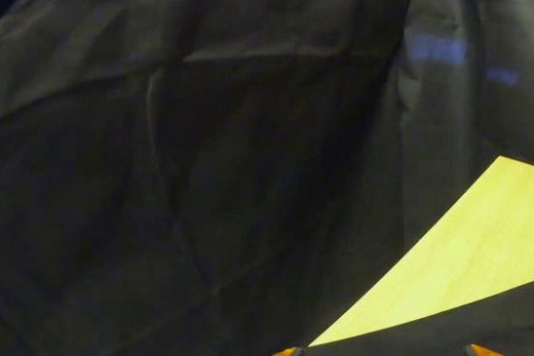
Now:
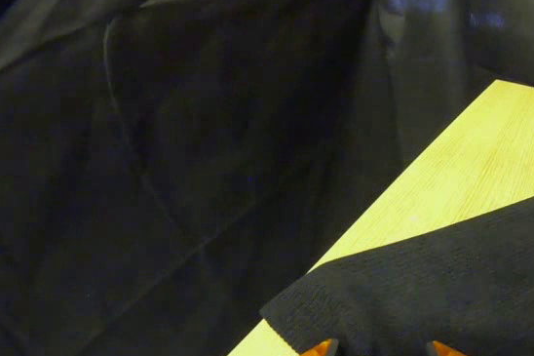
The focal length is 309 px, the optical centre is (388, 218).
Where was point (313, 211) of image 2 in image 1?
[317, 264]
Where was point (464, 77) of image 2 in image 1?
[471, 151]
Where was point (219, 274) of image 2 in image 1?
[227, 315]
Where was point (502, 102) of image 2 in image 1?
[502, 182]
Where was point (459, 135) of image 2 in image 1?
[457, 220]
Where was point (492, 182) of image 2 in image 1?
[478, 271]
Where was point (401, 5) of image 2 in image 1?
[420, 69]
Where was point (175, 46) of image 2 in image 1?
[212, 107]
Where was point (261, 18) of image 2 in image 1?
[292, 84]
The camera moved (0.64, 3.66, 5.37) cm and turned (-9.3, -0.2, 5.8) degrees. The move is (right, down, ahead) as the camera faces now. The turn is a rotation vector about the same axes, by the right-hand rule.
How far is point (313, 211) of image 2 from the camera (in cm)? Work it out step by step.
Match in image 1: (317, 264)
Lens distortion: too large to triangulate
Depth by eye ≈ 60.5 cm
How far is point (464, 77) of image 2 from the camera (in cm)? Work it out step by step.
Match in image 1: (471, 151)
Lens distortion: too large to triangulate
Depth by eye ≈ 66.7 cm
